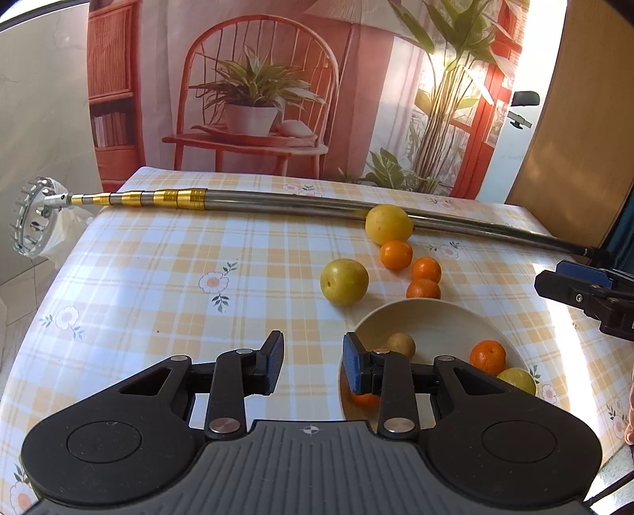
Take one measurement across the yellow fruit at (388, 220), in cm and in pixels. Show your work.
Actual size ≈ 4.5 cm
Edges: (385, 204), (392, 240)
Apparent size = √((392 − 385)² + (240 − 204)²) = 37 px
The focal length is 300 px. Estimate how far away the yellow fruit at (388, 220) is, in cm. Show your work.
Depth = focal length × actual size / apparent size = 300 × 4.5 / 37 = 36.5 cm
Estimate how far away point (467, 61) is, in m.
0.556
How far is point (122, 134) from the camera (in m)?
0.677
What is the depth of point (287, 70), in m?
0.612
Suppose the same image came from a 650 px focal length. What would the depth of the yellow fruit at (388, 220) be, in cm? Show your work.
Depth = focal length × actual size / apparent size = 650 × 4.5 / 37 = 79.1 cm
